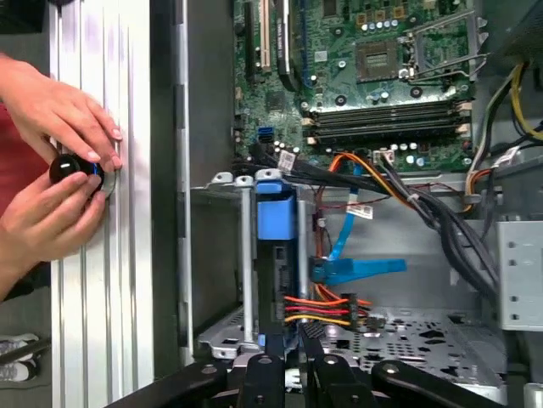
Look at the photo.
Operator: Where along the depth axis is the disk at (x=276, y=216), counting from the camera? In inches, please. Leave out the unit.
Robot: 9.0
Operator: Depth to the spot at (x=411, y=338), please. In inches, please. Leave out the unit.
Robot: 11.4
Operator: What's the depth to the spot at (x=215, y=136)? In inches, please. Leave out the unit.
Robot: 12.9
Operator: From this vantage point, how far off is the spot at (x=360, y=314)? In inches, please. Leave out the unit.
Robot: 9.0
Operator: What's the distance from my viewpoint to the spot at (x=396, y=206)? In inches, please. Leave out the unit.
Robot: 14.1
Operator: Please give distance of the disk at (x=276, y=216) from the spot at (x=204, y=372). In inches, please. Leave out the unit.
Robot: 5.2
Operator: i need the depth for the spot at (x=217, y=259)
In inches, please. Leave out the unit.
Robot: 12.9
